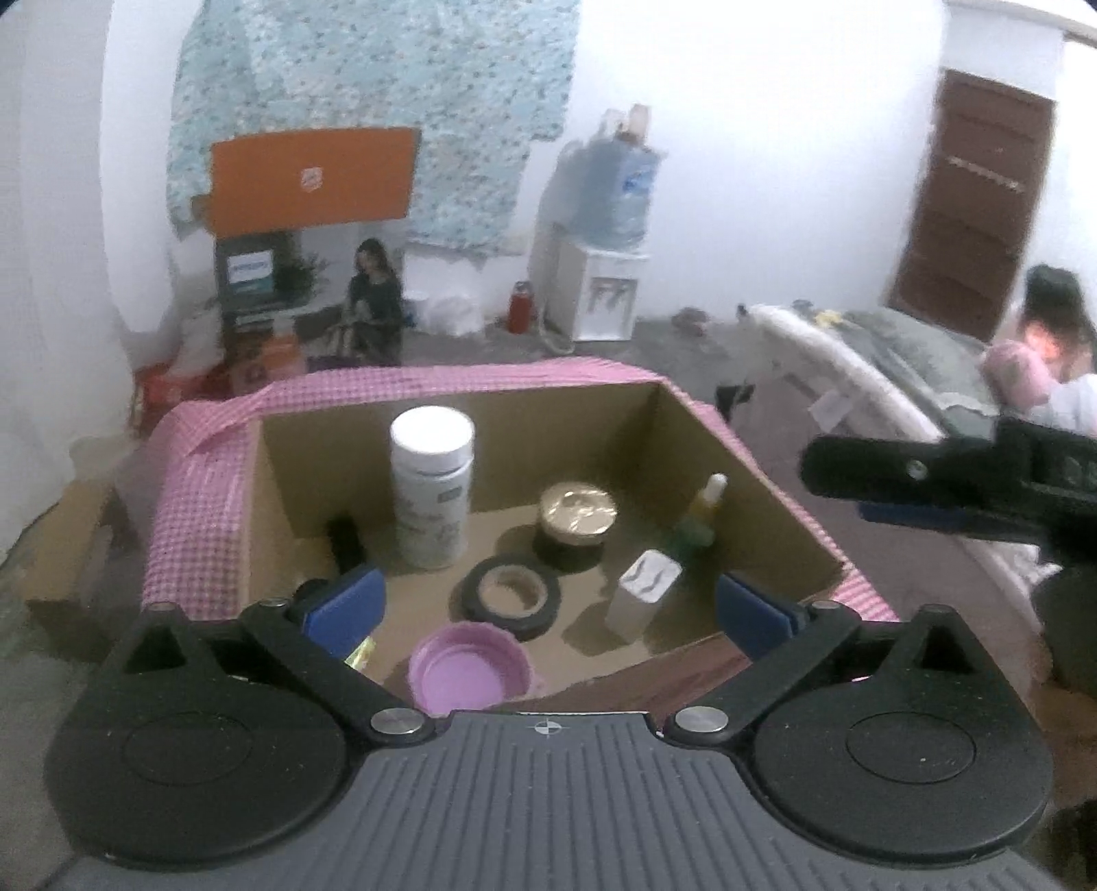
The estimated width of the white bottle at (432,437) is 4.8 cm.
Out of the pink checked cloth and the white bottle at (432,437), the one further from the camera is the pink checked cloth.
The range from the camera to the pink lid is 28.5 cm.
The vector from the pink checked cloth at (199,447) to the white bottle at (432,437) has a length of 26.5 cm.
